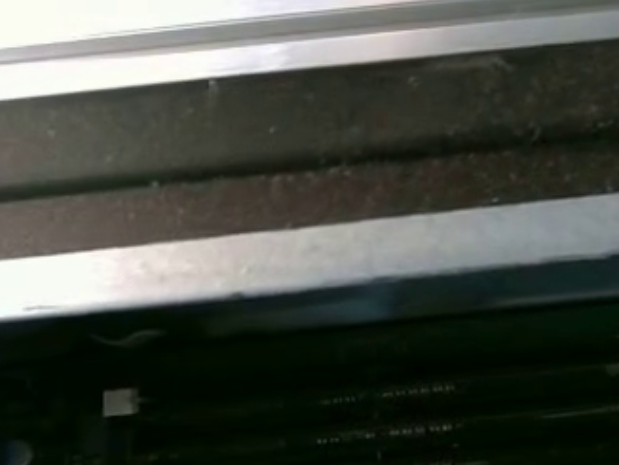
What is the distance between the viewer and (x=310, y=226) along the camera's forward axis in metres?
0.062

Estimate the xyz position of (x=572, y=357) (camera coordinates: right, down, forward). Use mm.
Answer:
(72, 34, 198)

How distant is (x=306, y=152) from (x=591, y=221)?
0.079ft

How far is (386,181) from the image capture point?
0.062 m

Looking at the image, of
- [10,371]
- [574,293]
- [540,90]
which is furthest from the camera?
[10,371]

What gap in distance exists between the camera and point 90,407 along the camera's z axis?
212 mm

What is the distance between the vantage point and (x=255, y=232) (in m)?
0.063

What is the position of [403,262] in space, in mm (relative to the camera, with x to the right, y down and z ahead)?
(8, 3, 61)

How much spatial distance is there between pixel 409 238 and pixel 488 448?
0.495ft

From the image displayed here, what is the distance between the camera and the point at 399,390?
0.663 ft

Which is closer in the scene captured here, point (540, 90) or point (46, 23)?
point (540, 90)

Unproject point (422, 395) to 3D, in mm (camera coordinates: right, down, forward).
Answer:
(31, 44, 201)

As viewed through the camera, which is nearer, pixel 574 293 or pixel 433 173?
pixel 433 173

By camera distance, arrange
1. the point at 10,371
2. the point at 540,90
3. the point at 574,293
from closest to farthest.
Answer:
1. the point at 540,90
2. the point at 574,293
3. the point at 10,371

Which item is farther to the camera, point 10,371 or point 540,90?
point 10,371

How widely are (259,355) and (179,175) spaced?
0.495 feet

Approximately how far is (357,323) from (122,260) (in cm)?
14.7

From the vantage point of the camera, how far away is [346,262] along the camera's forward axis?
2.44 inches

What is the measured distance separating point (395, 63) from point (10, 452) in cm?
18.0

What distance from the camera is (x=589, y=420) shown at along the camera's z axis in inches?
7.61

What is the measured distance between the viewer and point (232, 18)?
10.09 inches

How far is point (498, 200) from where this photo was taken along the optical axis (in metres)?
0.061
